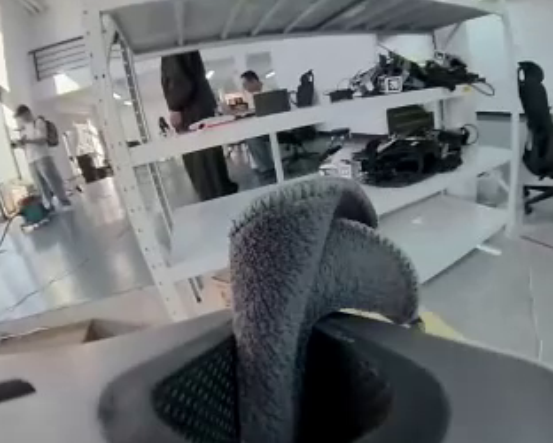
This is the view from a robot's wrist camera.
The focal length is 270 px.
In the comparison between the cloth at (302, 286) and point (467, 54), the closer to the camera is the cloth at (302, 286).
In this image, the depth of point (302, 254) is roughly 8.3cm.
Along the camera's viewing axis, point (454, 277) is 134.4cm out.
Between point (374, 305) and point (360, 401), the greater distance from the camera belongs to point (374, 305).
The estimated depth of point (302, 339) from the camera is 8.9cm.
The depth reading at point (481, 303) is 114.1cm.
